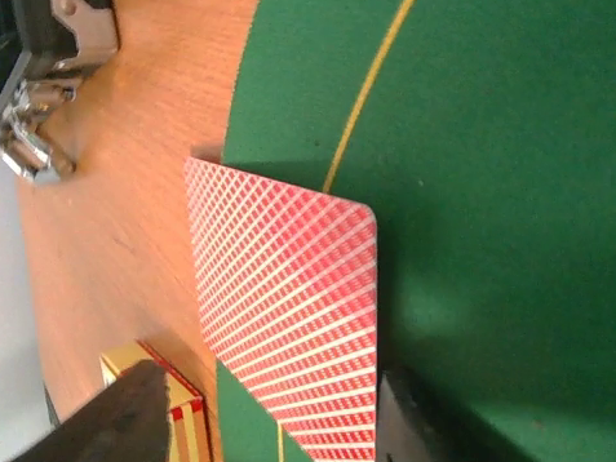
Prompt: What's the camera's distance to point x=143, y=312? Measure in mm. Answer in a sentence.
Response: From the lens, point x=143, y=312 is about 223 mm away.

Prompt: Which is closest to the camera between point x=247, y=360 and point x=376, y=200? Answer in a sentence.
Response: Out of point x=247, y=360 and point x=376, y=200, closest to the camera is point x=376, y=200.

Prompt: What is the distance between the camera and point x=115, y=354? Measure in mm. Answer in a sentence.
Response: The photo places point x=115, y=354 at a depth of 218 mm.

Prompt: In three-dimensional space, how far apart are point x=376, y=200 and point x=115, y=354? Measure in mm. Answer in a sentence.
Response: Taking depth into account, point x=376, y=200 and point x=115, y=354 are 170 mm apart.

Prompt: At what distance from the camera does point x=318, y=253 appear? Measure in mm. Answer in a sentence.
Response: The depth at point x=318, y=253 is 98 mm.

Prompt: Tell me how far into the scene point x=545, y=356 sits, measured from the camera. Measure in mm. Answer in a sentence.
Response: The z-distance from the camera to point x=545, y=356 is 73 mm.

